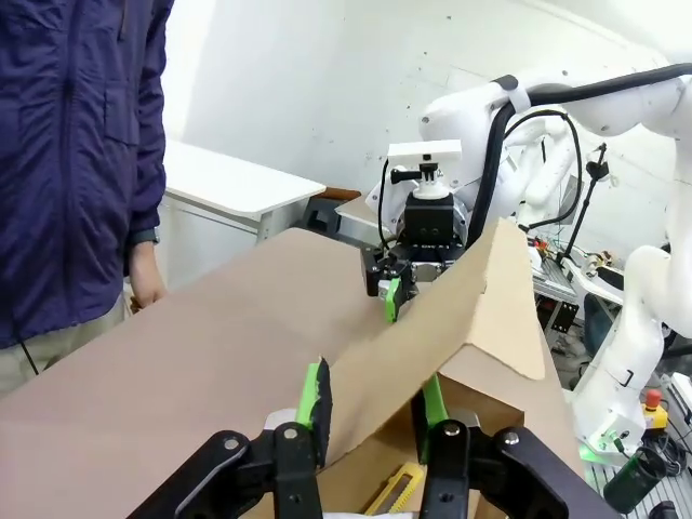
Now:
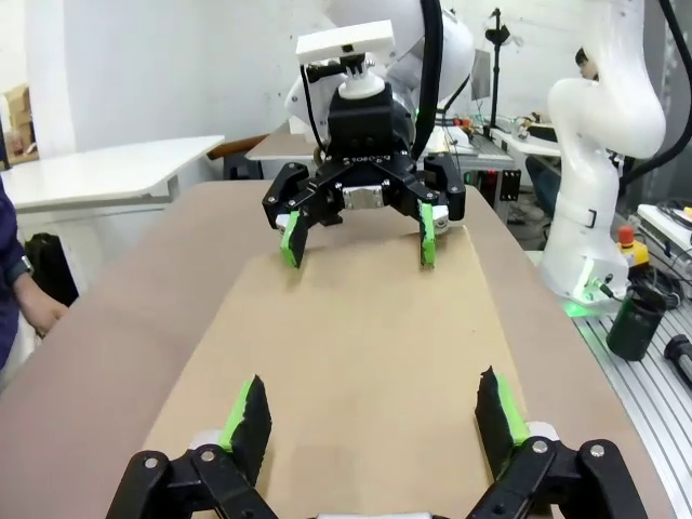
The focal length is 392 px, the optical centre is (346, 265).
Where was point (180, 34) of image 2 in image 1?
[309, 68]
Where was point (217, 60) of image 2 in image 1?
[334, 105]
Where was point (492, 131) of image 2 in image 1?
[564, 260]
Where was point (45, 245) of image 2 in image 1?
hidden
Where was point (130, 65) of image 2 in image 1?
[256, 81]
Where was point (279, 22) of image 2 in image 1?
[402, 90]
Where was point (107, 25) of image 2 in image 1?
[248, 36]
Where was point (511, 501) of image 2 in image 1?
on the gripper
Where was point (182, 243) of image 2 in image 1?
[274, 282]
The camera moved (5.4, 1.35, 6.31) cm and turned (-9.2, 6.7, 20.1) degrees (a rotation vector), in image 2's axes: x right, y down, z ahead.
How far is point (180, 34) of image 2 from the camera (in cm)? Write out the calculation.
Match in image 1: (309, 68)
Lens distortion: too large to triangulate
Depth ≈ 220.6 cm
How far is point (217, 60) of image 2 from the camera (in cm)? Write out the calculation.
Match in image 1: (334, 105)
Lens distortion: too large to triangulate
Depth ≈ 274.4 cm
